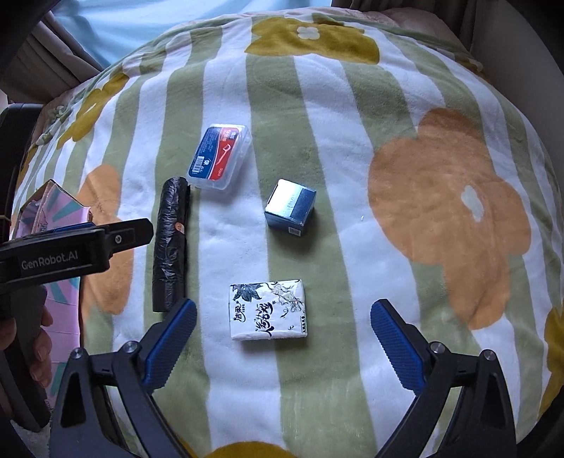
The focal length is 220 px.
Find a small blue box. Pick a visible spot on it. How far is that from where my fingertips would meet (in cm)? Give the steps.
Where the fingertips would meet: pixel (284, 299), depth: about 12.9 cm
Small blue box: pixel (288, 207), depth: about 18.8 cm
Forward = object depth - fingertip depth = 18.8 - 12.9 = 5.9 cm
Right of the fingertips: about 0.5 cm
Down from the fingertips: about -6.5 cm
Straight-line distance = sqrt(forward^2 + right^2 + down^2) = sqrt(5.9^2 + 0.5^2 + (-6.5)^2) = 8.8 cm
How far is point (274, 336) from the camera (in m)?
0.159
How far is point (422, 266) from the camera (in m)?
0.177
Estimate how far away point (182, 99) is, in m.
0.256
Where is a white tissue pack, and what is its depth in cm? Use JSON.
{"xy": [263, 310], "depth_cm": 16.6}
